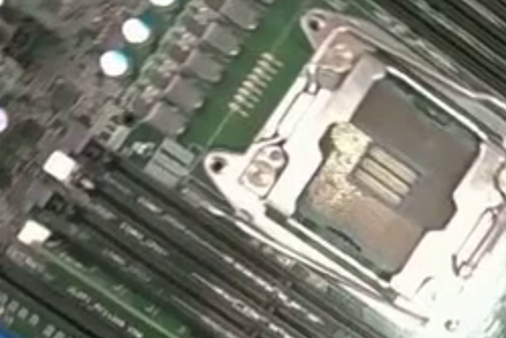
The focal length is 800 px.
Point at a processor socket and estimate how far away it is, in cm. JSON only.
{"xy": [389, 173], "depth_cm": 26.1}
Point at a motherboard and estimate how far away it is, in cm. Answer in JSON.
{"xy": [258, 148], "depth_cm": 25.7}
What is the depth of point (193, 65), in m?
0.251
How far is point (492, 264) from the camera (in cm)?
26.5
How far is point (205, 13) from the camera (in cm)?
25.6
